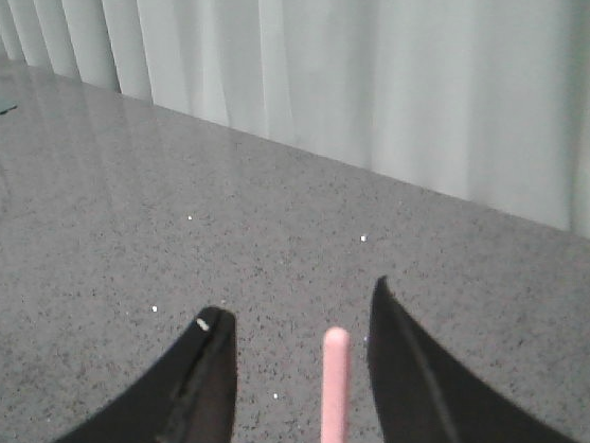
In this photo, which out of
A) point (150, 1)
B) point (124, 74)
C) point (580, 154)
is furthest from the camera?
point (124, 74)

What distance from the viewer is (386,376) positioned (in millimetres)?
101

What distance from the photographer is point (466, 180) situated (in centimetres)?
62.2

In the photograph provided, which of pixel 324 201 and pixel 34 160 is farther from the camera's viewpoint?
pixel 34 160

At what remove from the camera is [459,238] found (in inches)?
22.06

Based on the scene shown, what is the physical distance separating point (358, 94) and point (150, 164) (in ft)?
1.013

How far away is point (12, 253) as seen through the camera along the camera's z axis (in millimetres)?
563

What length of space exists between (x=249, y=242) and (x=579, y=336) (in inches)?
12.58

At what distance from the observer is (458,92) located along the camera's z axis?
1.906ft

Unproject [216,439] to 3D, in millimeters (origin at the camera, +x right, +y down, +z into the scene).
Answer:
(-15, 40, 99)

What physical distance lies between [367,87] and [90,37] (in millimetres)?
639

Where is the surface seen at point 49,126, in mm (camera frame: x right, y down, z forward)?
(-421, -163, 889)

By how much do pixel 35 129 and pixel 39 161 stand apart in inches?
5.65

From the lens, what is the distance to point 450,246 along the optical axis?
0.550m

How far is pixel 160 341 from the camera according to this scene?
0.445m

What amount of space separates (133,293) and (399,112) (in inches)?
14.83

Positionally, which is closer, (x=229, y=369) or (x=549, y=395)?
(x=229, y=369)

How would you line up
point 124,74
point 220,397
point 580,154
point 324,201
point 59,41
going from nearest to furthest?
point 220,397 → point 580,154 → point 324,201 → point 124,74 → point 59,41

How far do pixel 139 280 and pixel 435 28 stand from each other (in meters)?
0.414

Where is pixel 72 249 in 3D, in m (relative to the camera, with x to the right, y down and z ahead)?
(-0.241, 0.030, 0.567)

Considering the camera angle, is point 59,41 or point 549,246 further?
point 59,41

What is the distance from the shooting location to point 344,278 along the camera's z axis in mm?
510

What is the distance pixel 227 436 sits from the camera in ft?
0.357
